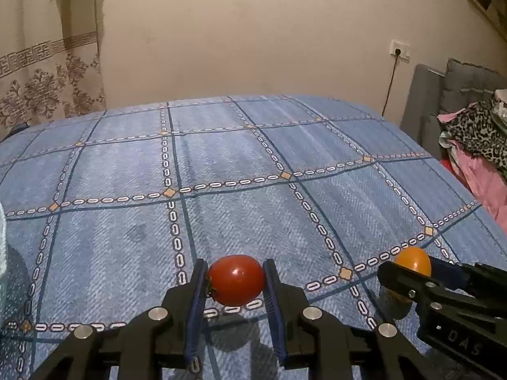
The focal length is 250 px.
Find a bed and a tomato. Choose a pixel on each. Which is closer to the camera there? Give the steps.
Bed: pixel (235, 183), depth ≈ 25.8 cm
Tomato: pixel (235, 280), depth ≈ 10.7 cm
Compare the depths: 10.7 < 25.8
Closer to the camera: tomato
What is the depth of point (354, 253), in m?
0.196
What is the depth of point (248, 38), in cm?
88.5
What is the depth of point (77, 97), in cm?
82.3
